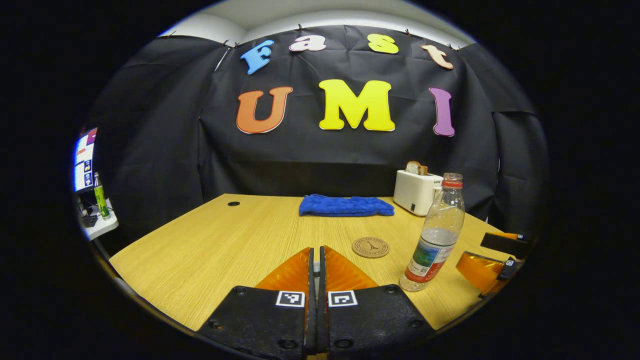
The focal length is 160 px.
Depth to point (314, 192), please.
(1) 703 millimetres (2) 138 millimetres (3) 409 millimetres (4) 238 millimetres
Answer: 1
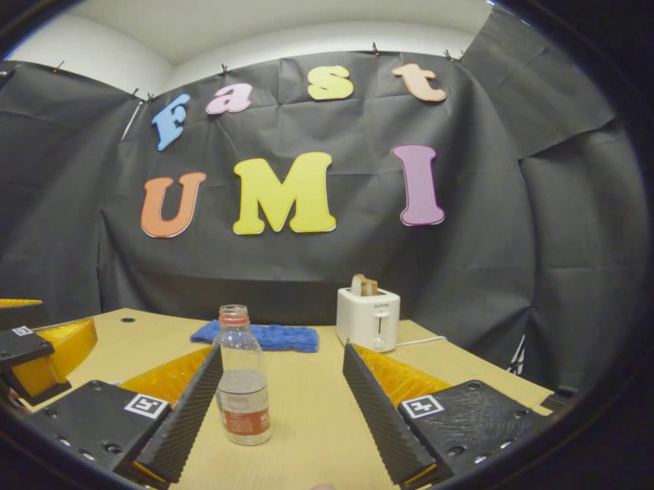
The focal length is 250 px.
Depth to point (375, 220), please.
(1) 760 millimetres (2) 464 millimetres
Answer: 1
